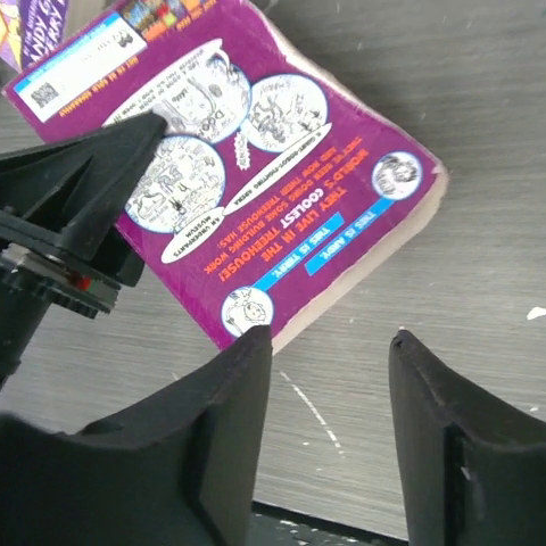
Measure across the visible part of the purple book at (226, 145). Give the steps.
Real span ≈ 12.3 cm
Opposite edges: (123, 234), (319, 68)
Span in the image = √((319 − 123)² + (234 − 68)²) = 257 px
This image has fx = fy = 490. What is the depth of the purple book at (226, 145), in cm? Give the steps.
Depth = focal length × real span / span in the image = 490 × 12.3 / 257 = 23.5 cm
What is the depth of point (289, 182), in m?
0.23
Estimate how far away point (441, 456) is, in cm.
8.0
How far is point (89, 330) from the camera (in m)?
0.43
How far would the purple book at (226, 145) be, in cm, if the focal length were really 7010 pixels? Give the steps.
Depth = focal length × real span / span in the image = 7010 × 12.3 / 257 = 335.5 cm
